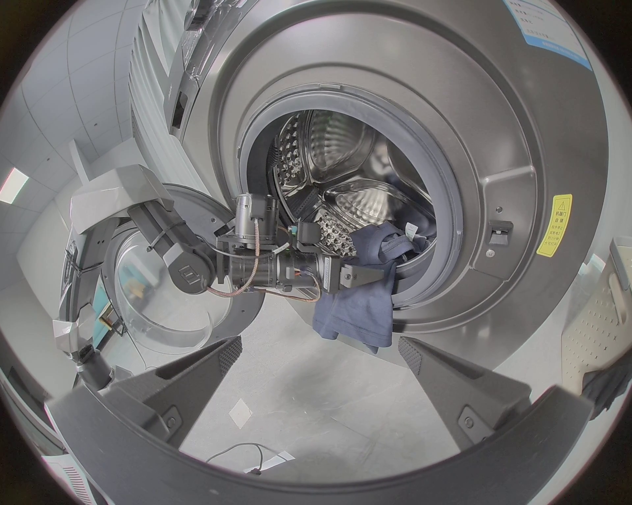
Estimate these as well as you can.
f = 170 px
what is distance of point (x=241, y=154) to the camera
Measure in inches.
8.2 in.
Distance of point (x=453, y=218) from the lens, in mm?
116 mm.
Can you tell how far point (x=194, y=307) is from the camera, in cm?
36.4 cm.
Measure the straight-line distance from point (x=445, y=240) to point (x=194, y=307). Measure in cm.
50.9 cm.
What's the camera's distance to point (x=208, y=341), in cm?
38.2 cm.
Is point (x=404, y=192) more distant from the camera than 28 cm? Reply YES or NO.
YES.
